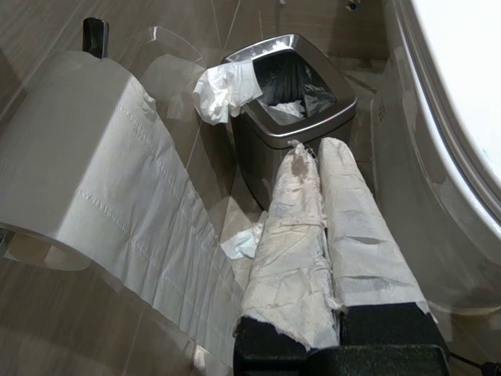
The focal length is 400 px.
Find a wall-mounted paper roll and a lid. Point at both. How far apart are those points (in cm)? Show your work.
Wall-mounted paper roll: pixel (81, 184), depth: about 18.9 cm
Lid: pixel (300, 78), depth: about 78.2 cm
Gap in the image plane: about 24.1 cm
Depth gap = 78.2 - 18.9 = 59.3 cm
Total distance = sqrt(gap in the image plane^2 + depth gap^2) = sqrt(24.1^2 + 59.3^2) = 64.0 cm
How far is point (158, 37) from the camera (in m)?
0.474
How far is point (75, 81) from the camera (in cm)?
21.7
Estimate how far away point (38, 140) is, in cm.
19.1
